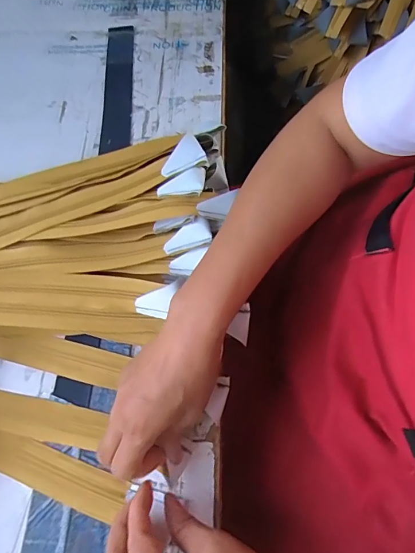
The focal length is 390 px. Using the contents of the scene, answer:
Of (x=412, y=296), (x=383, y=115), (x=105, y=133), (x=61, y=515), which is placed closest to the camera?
(x=383, y=115)

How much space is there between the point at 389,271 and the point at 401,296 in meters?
0.02

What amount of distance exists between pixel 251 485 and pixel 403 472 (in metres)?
0.15

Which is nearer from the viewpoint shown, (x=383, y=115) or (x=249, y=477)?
(x=383, y=115)

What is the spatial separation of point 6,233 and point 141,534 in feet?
0.99

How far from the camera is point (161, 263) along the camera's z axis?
400 millimetres

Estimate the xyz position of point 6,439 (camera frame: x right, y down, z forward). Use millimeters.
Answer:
(-185, 147, 405)

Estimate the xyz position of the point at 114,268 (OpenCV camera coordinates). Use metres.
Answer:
(-0.094, -0.011, 0.410)

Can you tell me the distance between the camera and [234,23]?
63.4 centimetres

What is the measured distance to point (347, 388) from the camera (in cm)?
39.8

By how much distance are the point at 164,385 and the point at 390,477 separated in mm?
233

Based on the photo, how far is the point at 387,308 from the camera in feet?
1.17

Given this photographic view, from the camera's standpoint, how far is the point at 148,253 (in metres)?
0.40

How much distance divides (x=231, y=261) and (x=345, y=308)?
0.460ft

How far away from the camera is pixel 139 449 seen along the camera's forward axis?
1.060 ft

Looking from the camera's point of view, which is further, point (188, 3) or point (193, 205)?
point (188, 3)

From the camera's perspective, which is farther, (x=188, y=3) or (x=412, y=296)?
(x=188, y=3)

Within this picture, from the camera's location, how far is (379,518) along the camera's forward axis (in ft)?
1.27

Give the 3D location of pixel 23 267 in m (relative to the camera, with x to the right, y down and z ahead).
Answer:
(-0.187, -0.013, 0.416)

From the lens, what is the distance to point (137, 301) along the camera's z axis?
399 mm

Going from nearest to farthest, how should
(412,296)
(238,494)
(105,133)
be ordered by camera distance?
(412,296) → (238,494) → (105,133)

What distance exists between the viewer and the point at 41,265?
0.41 meters

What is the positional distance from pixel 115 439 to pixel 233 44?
642mm
